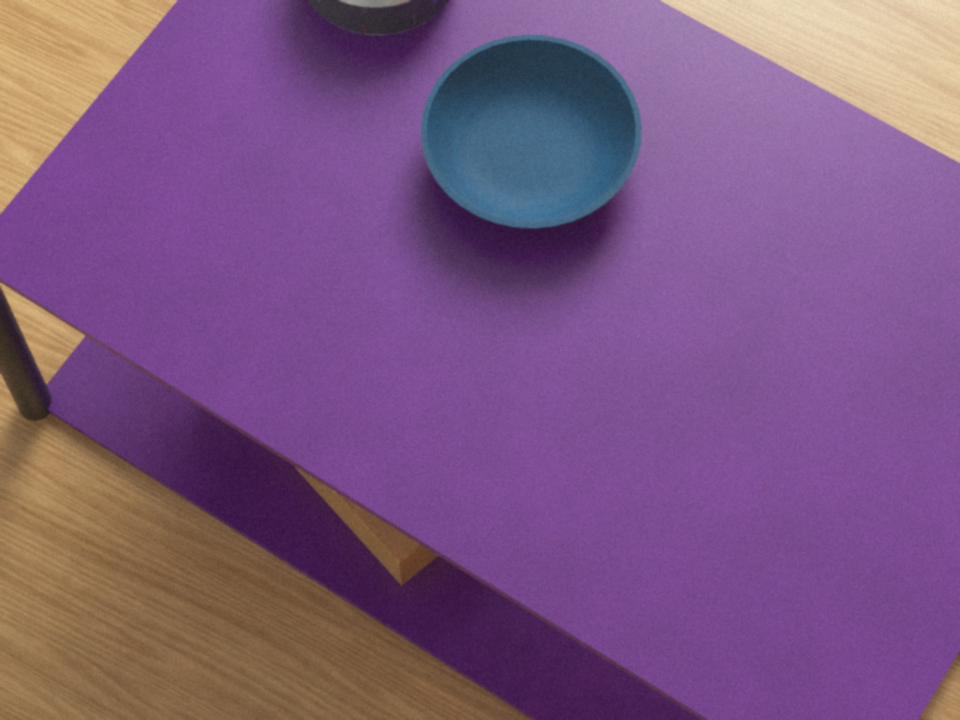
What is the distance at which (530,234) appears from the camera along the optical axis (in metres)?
1.16

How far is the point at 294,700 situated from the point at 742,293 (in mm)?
335

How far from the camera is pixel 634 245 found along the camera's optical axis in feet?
3.80

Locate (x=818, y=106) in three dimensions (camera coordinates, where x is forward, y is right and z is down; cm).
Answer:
(118.9, 17.2, -12.9)

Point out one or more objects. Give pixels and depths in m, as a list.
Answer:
- bowl (531, 131): 1.180 m

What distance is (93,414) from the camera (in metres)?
1.32

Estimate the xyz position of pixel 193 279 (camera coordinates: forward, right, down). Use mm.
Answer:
(1154, -141, -40)

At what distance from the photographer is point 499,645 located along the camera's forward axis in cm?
126.5

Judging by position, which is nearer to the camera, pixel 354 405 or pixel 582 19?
pixel 354 405

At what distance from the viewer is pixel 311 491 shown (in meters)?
1.30

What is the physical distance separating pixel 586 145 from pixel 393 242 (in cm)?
11.0

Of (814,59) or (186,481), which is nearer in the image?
(186,481)

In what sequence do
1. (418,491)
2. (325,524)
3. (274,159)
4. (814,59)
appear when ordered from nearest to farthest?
(418,491)
(274,159)
(325,524)
(814,59)

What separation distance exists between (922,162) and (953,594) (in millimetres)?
227

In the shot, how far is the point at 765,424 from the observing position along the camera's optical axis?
1.12 m

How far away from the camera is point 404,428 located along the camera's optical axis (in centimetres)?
112.0

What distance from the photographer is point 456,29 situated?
1.21 meters

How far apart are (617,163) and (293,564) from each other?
298mm
